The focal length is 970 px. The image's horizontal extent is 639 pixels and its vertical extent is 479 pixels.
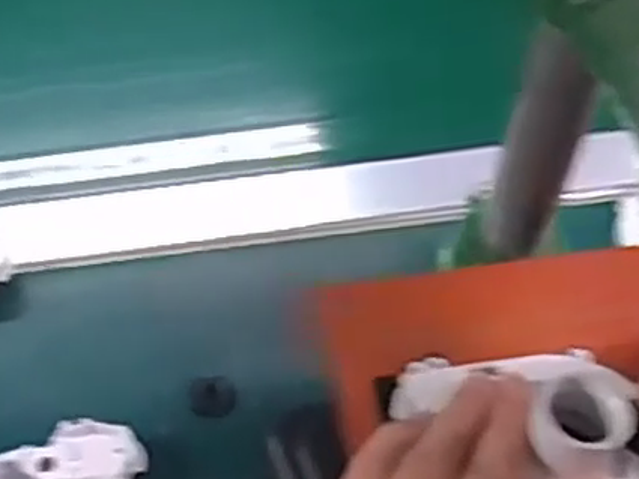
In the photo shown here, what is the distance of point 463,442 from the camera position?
1.064ft

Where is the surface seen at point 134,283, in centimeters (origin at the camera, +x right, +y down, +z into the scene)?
(-9.4, 2.2, 48.1)

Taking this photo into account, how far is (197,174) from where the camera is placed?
51.5 cm

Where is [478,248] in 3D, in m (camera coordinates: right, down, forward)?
(0.065, 0.004, 0.424)

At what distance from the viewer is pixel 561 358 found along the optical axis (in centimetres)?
35.7

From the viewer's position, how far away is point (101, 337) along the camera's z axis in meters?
0.46

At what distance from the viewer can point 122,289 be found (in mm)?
479

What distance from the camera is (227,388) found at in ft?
1.38

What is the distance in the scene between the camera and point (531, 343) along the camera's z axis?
37.3cm

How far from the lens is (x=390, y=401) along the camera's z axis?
1.140 feet

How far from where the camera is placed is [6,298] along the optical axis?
461 millimetres

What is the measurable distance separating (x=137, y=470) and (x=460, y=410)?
136 millimetres

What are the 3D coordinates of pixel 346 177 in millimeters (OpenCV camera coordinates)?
(12, -31, 503)

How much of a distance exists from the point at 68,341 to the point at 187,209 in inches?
3.67
